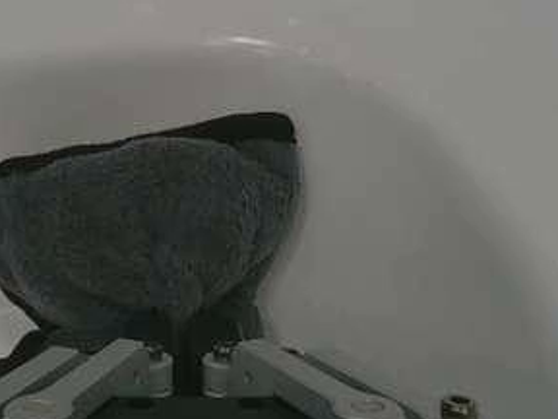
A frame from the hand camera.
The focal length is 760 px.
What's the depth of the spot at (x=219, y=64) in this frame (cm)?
23.5
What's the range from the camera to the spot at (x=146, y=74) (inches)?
9.3
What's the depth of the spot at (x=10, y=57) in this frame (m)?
0.236
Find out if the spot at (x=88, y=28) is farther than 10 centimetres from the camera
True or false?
true
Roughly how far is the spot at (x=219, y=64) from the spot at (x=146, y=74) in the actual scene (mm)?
24
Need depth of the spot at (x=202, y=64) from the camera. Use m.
0.235
